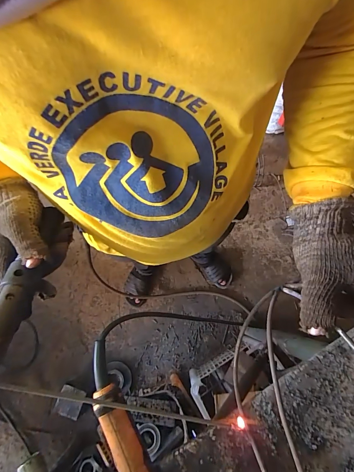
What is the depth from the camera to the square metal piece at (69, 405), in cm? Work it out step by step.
Edges: (75, 387), (64, 417)
Physical span across the line of sight ≈ 12.2 cm
Span in the image = √((75 − 64)² + (417 − 387)²) = 32 px
Focal length ≈ 270 px
Depth = focal length × physical span / span in the image = 270 × 12.2 / 32 = 102.9 cm
